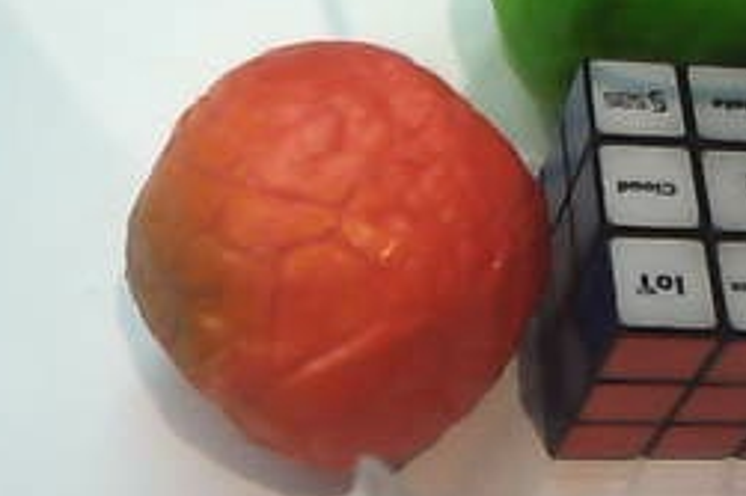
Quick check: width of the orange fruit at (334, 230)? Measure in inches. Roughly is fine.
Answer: 3 in.
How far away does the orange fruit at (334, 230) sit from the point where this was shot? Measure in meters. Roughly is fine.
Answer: 0.21 m.
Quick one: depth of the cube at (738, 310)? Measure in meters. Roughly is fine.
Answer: 0.23 m.
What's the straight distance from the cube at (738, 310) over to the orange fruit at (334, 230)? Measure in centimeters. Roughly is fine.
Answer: 7 cm.
